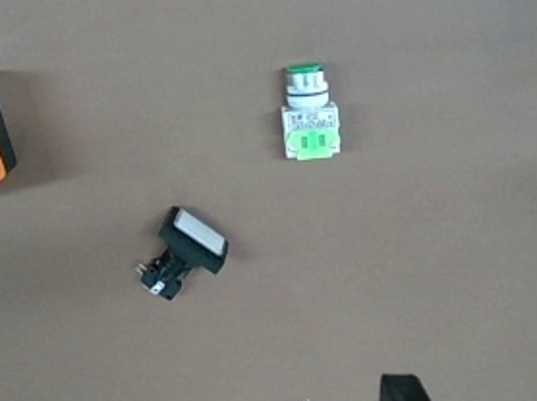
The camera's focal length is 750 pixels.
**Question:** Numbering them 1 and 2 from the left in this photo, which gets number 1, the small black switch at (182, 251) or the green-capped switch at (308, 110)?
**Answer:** the small black switch

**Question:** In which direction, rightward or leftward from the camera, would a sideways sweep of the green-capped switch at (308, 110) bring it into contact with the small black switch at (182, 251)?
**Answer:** leftward

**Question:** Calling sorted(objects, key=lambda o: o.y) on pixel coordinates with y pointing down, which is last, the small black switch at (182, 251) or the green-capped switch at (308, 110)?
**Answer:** the small black switch

